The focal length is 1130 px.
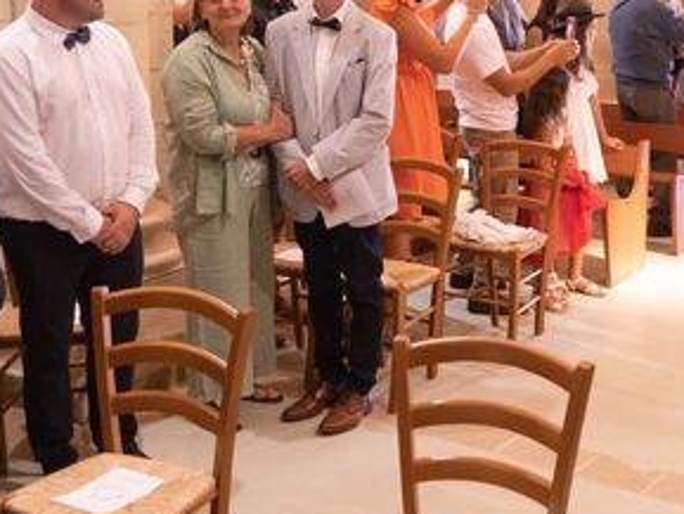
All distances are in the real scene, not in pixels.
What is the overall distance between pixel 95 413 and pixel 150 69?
6.51ft

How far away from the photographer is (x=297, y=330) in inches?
207

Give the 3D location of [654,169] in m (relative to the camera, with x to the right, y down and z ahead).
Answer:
(2.04, -0.57, 7.16)

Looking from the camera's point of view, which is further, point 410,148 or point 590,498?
point 410,148

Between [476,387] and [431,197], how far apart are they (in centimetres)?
87

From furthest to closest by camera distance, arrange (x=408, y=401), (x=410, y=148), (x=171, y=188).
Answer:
(x=410, y=148) > (x=171, y=188) > (x=408, y=401)

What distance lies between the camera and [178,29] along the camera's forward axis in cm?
810

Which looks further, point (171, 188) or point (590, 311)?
point (590, 311)

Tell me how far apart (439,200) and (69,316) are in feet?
6.09

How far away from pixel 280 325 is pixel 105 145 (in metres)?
2.19

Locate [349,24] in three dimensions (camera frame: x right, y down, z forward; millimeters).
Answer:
(29, -872, 4220)

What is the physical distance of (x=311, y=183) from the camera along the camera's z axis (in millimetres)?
4269

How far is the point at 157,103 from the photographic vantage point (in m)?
5.62

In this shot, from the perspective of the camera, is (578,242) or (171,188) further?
(578,242)

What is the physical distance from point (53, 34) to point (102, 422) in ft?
4.14

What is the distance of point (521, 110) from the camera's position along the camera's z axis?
238 inches

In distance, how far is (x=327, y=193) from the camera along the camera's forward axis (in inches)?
168

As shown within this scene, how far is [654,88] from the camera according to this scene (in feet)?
23.0

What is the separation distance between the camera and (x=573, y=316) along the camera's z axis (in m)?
5.86

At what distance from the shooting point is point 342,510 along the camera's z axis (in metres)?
3.82

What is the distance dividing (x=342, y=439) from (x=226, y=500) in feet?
4.66

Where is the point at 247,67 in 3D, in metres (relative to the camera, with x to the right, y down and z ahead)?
(-0.36, -0.73, 4.37)

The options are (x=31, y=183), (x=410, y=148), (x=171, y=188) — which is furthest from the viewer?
(x=410, y=148)
